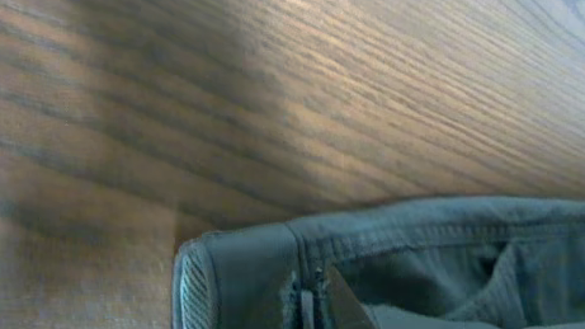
1. Which of these two is further from the camera: the surface at (x=499, y=203), the surface at (x=114, y=241)?
surface at (x=499, y=203)
2. Estimate the camera's range to the surface at (x=306, y=216). I need it in millimetres.
178
3. Does the surface at (x=119, y=120) lie beyond 200 mm of the camera?
nope
4. What depth would a depth sensor at the camera report for the surface at (x=38, y=179) in millimetres?
133
5. Verify: the surface at (x=523, y=120) has smaller depth from the camera than the surface at (x=390, y=319).
nope
6. How far from the surface at (x=306, y=216) is the surface at (x=119, y=120) in millimetres?
83
7. how far away is the surface at (x=523, y=120) from the surface at (x=390, y=319)
I need it in millimetres.
170
